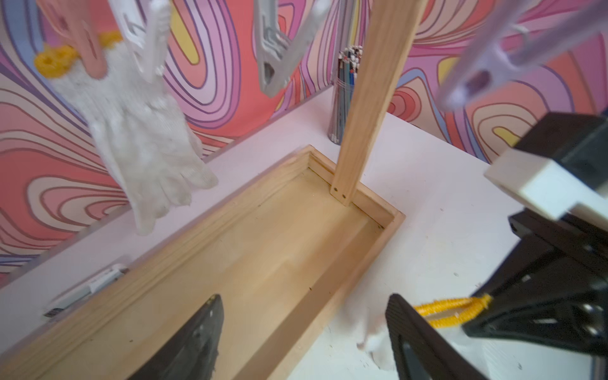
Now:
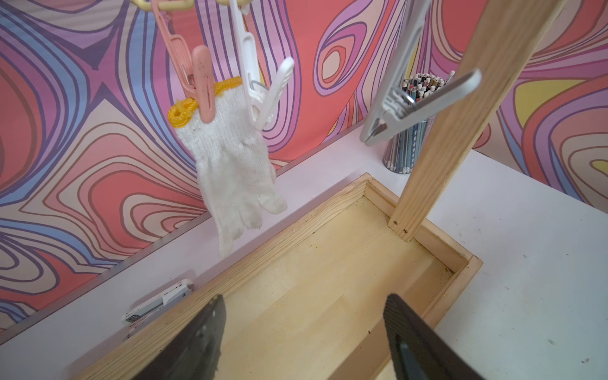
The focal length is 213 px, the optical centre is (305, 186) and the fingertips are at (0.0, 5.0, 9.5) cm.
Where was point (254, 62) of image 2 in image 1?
[131, 1]
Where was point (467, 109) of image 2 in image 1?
[377, 72]
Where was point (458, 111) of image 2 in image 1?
[371, 74]
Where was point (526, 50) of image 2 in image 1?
[413, 12]
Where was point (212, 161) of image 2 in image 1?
[111, 124]
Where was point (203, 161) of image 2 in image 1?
[98, 123]
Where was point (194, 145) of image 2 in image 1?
[82, 103]
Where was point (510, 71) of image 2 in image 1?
[404, 33]
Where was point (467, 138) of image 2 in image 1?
[380, 100]
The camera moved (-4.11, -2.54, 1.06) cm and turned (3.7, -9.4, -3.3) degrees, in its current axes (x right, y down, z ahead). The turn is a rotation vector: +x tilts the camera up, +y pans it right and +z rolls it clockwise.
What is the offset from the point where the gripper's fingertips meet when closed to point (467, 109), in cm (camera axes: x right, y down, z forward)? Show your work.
Same point in image 1: (377, 72)
Lens distortion: small
Corrected for the turn = (377, 72) rotated by (-3.7, 9.4, 3.3) degrees = (422, 87)
Shift in x = 422 − 467 = -45 px
Pixels from centre = 422 − 305 = 117 px
Depth = (focal length × move right − pixels from centre × move ahead) / shift = (213 × (-4.11) − 117 × 1.06) / (-45) = (-875.43 − 124.02) / (-45) = -999.45 / (-45) = 22.2 cm
Right of the camera ≈ 16.9 cm
Down from the camera ≈ -7.5 cm
From the fingertips = (right, down, depth) − fingertips = (16.9, -7.5, 22.2) − (0.0, 5.0, 9.5) = (16.9, -12.5, 12.7) cm
If I closed now, would that point be between the fingertips? no
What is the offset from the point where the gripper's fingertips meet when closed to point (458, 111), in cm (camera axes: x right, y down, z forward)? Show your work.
Same point in image 1: (371, 74)
Lens distortion: small
Corrected for the turn = (371, 74) rotated by (-3.7, 9.4, 3.3) degrees = (415, 89)
Shift in x = 415 − 458 = -43 px
Pixels from centre = 415 − 305 = 110 px
Depth = (focal length × move right − pixels from centre × move ahead) / shift = (213 × (-4.11) − 110 × 1.06) / (-43) = (-875.43 − 116.6) / (-43) = -992.03 / (-43) = 23.1 cm
Right of the camera ≈ 16.6 cm
Down from the camera ≈ -7.7 cm
From the fingertips = (right, down, depth) − fingertips = (16.6, -7.7, 23.1) − (0.0, 5.0, 9.5) = (16.6, -12.7, 13.6) cm
If I closed now, would that point be between the fingertips? no
